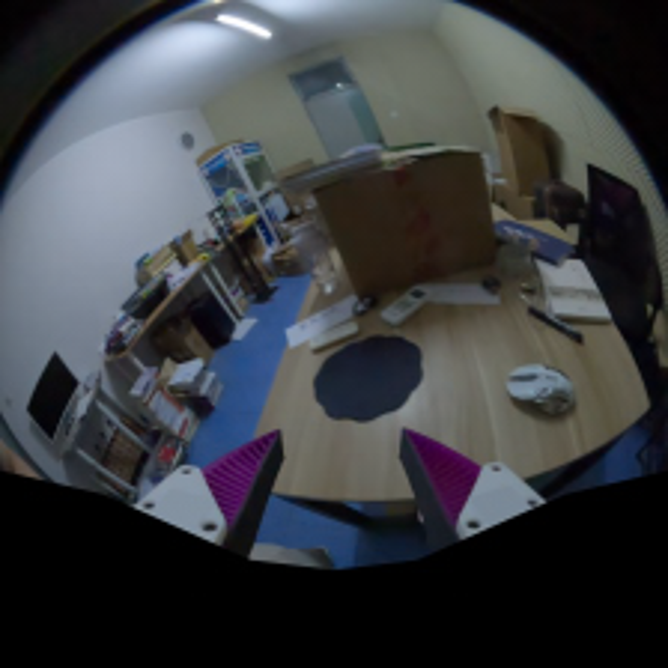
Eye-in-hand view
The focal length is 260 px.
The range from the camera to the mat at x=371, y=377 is 484 mm.
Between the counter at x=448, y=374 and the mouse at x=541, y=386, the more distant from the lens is the counter.
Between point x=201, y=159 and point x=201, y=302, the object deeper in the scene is point x=201, y=159.
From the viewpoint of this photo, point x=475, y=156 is 427 mm away.
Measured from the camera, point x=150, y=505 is 60 mm away.
